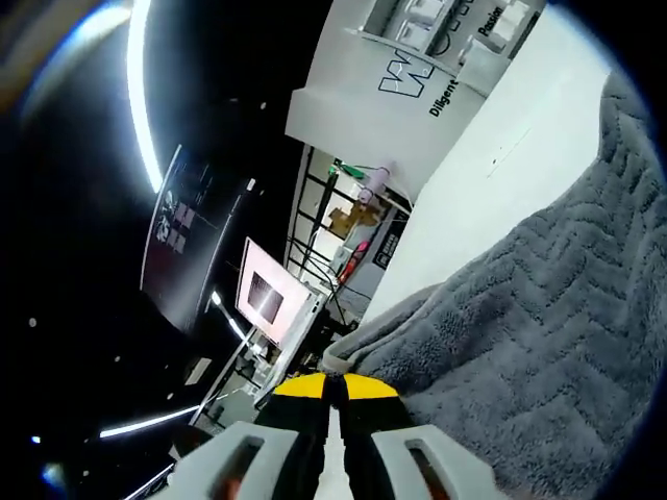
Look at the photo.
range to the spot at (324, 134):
2.45 meters.
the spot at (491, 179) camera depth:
0.26 meters.
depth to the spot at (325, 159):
3.31 meters.
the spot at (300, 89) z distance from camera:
2.11 meters.
